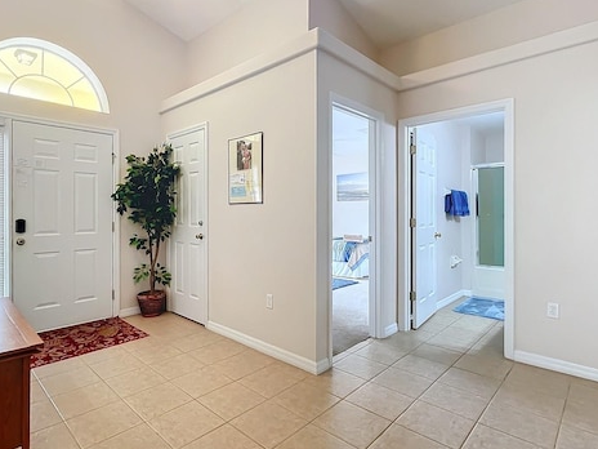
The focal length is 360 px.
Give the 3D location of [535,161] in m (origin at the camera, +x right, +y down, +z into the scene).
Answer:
(1.79, -0.49, 2.93)

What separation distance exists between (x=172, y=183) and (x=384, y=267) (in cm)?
243

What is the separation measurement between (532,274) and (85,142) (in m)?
4.24

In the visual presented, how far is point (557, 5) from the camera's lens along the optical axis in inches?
116

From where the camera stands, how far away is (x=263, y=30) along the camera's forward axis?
132 inches

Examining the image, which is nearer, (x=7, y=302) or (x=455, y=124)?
(x=7, y=302)

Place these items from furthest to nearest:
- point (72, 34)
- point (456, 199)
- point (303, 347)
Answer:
point (456, 199)
point (72, 34)
point (303, 347)

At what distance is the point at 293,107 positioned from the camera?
2.78 meters

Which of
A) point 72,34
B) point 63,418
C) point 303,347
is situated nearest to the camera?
point 63,418

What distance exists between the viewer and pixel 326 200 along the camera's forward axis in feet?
9.10

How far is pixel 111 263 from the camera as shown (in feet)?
12.4

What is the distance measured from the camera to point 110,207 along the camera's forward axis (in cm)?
374

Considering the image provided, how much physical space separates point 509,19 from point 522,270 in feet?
6.80

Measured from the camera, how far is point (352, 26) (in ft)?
11.3

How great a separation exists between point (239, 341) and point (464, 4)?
3542 mm

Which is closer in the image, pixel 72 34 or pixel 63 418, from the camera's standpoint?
pixel 63 418

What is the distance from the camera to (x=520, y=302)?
3035 millimetres

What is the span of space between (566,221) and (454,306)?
2087 mm

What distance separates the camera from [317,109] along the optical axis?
2635mm

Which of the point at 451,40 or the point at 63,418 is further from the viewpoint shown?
the point at 451,40

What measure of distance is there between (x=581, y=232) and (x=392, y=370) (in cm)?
168

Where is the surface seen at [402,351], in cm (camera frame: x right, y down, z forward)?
(85, 107, 318)

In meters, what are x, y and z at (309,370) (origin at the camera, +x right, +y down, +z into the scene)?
(0.06, 1.08, 2.71)
